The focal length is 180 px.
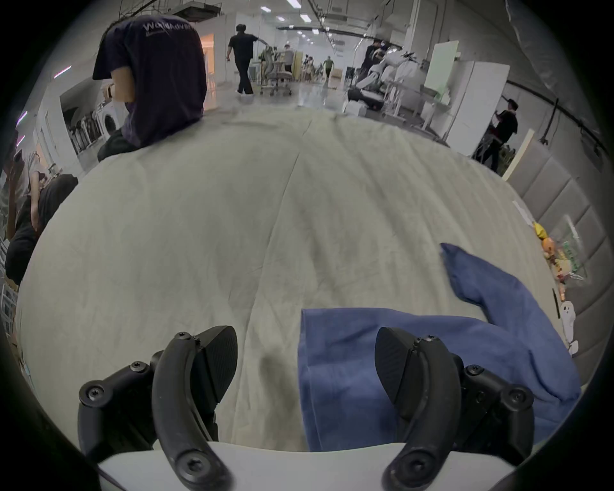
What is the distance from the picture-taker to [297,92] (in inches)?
124.16

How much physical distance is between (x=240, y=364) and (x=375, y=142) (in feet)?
1.702

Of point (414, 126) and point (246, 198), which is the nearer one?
point (246, 198)

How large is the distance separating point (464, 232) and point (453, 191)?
14.0 centimetres

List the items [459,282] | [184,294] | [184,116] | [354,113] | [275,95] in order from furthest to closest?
[275,95]
[354,113]
[184,116]
[459,282]
[184,294]

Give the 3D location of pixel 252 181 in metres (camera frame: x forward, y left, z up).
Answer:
(0.253, 0.082, 0.097)

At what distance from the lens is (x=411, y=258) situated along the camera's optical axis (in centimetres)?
19.8

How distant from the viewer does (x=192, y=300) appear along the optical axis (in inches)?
5.73

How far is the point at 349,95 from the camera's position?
2.607 metres

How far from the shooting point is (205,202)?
0.726 ft

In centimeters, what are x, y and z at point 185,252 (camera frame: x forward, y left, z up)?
(17.4, 13.5, -0.7)

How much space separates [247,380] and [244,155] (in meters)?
0.341

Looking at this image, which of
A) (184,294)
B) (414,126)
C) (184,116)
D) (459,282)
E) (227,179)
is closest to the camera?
(184,294)

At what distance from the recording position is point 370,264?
0.617 feet

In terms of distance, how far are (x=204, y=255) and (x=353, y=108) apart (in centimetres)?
300.8

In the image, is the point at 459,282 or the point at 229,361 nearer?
the point at 229,361

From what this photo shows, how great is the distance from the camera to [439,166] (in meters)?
0.394

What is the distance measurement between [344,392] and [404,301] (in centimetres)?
10.6

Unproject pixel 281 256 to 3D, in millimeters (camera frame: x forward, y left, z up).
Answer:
(184, 27, -10)

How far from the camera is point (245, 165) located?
0.280 m

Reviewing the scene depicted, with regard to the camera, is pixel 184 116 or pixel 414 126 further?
pixel 414 126

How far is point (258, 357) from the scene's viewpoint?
126 mm

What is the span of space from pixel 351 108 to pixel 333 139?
2.676m
